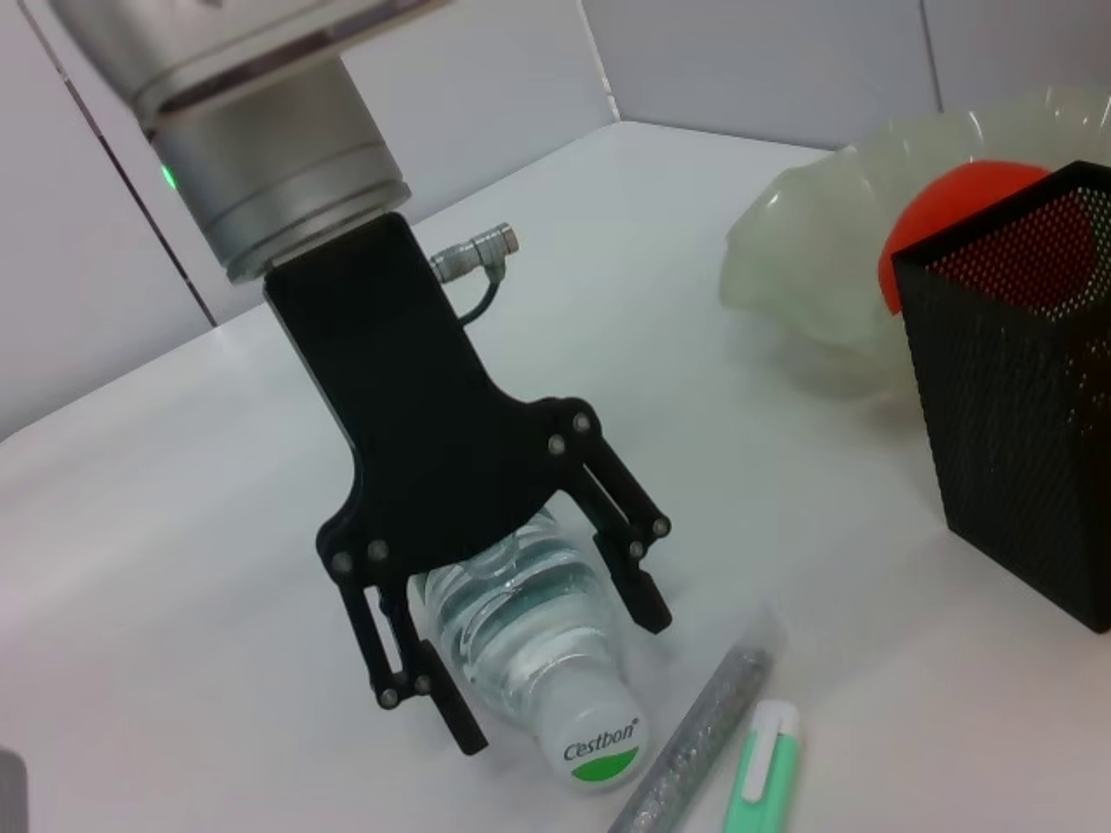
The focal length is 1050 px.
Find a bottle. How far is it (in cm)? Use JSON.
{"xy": [523, 615], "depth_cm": 34.0}
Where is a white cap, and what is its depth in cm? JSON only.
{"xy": [587, 728], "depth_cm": 31.5}
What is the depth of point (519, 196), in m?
0.870
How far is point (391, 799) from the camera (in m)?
0.361
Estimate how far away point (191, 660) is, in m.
0.474
